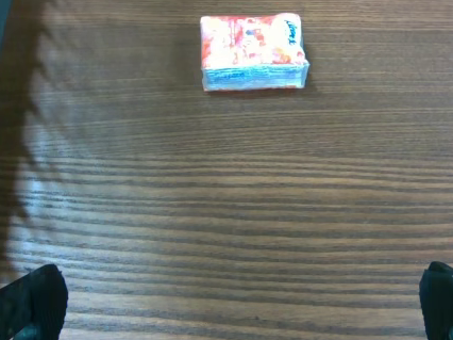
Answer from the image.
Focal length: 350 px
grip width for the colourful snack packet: 49 mm
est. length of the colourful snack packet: 69 mm
